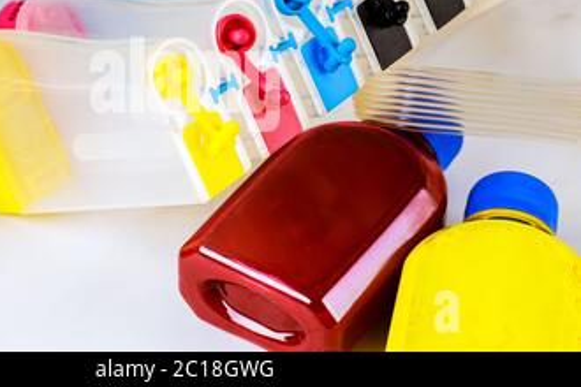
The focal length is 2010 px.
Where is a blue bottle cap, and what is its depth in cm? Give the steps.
Location: (514, 197)
Endpoints: (472, 190), (558, 206)
Size in the image = √((558 - 472)² + (206 - 190)²) = 87 px
Actual size ≈ 2.6 cm
Distance = focal length × actual size / size in the image = 2010 × 2.6 / 87 = 60.1 cm
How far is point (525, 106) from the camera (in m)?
0.646
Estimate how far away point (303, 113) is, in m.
0.632
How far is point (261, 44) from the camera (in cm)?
62.7
